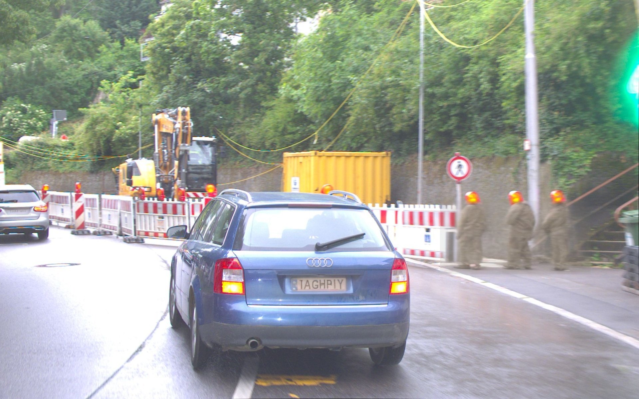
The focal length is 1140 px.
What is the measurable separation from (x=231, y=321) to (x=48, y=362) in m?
2.43

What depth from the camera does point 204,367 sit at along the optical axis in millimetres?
8317

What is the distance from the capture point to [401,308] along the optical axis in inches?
323

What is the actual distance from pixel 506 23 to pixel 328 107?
12.1 metres

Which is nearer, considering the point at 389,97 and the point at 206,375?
the point at 206,375

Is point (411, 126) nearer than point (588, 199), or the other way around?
point (588, 199)

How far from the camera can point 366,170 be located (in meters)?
30.0

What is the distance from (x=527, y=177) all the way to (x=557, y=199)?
1878mm

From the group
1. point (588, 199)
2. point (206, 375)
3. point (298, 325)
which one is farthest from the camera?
point (588, 199)

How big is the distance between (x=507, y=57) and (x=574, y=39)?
10.3 feet

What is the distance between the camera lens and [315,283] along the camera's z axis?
26.3 feet

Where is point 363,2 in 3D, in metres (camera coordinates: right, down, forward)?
(1.63, -6.78, 40.35)

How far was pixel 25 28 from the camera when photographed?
78.9ft

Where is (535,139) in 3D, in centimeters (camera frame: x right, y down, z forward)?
(447, -114, 2337)

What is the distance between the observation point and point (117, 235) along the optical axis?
30989mm

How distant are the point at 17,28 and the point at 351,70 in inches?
484

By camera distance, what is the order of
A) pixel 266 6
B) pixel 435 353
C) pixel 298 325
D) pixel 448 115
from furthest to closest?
1. pixel 266 6
2. pixel 448 115
3. pixel 435 353
4. pixel 298 325

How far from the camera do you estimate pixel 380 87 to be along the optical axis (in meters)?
31.0

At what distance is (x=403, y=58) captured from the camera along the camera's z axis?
30.2 meters

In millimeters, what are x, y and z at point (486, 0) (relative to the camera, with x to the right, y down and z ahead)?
(4136, -4757, 27920)

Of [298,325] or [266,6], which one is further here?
[266,6]

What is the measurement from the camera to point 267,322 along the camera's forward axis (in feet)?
26.1

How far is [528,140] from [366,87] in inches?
290
